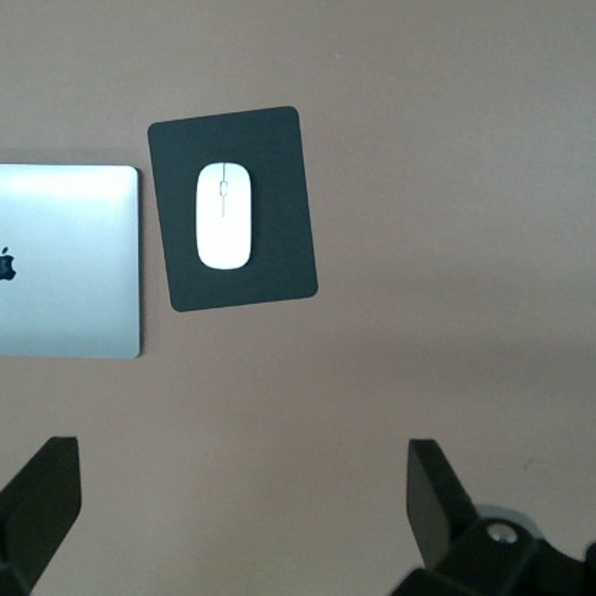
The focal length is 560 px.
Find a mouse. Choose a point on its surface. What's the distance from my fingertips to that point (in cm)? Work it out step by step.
Where the fingertips would meet: at (243, 467), depth: about 16.4 cm
Mouse: at (223, 182), depth: about 59.5 cm
Ahead = object depth - fingertip depth = 59.5 - 16.4 = 43.1 cm
Right of the fingertips: about -4.7 cm
Down from the fingertips: about -14.2 cm
Distance = sqrt(ahead^2 + right^2 + down^2) = sqrt(43.1^2 + (-4.7)^2 + (-14.2)^2) = 45.6 cm
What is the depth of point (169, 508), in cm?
64.9
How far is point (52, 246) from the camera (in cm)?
60.8
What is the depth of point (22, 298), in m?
0.615
